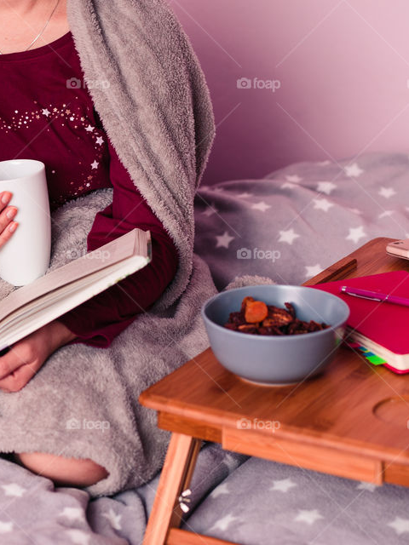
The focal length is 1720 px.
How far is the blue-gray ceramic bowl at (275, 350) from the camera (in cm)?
167.8
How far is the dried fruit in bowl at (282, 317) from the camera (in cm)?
169.2
